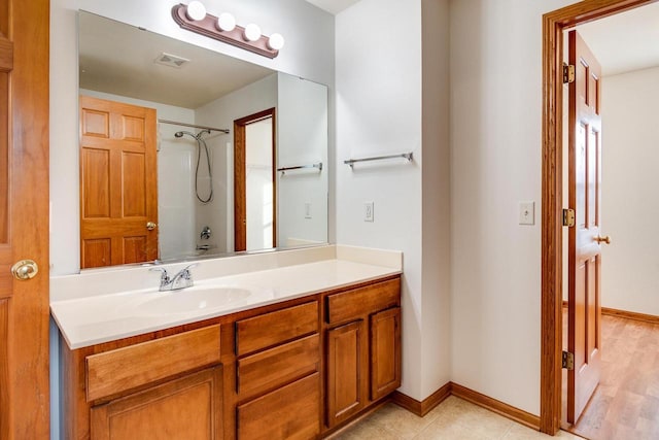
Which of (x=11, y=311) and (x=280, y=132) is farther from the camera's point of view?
(x=280, y=132)

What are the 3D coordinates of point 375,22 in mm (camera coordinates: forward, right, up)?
(2180, 272, 1175)

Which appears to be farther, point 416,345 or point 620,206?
point 620,206

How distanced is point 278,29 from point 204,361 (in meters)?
1.79

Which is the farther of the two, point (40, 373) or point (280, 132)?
point (280, 132)

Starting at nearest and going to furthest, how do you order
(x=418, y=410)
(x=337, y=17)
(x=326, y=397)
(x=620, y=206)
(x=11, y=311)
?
(x=11, y=311) → (x=326, y=397) → (x=418, y=410) → (x=337, y=17) → (x=620, y=206)

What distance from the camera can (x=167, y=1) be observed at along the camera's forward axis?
5.45ft

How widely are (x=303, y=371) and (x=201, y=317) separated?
1.83 feet

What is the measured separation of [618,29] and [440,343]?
2529 mm

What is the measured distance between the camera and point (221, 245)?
75.9 inches

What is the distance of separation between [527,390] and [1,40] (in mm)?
2639

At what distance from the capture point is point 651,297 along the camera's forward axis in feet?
11.3

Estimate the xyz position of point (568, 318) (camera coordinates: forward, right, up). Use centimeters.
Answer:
(193, 126, -52)

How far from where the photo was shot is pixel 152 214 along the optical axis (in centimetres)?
171

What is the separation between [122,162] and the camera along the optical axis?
161cm

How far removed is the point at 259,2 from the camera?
2.01m

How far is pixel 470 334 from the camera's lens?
2.10 m

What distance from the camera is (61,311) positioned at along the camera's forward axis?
131 cm

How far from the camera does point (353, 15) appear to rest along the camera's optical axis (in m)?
2.30

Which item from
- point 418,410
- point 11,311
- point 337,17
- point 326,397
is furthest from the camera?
point 337,17

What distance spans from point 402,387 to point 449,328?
44 centimetres

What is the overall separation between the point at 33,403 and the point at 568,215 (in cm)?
238

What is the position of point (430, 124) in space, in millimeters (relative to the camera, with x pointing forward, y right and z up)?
(2023, 560, 529)
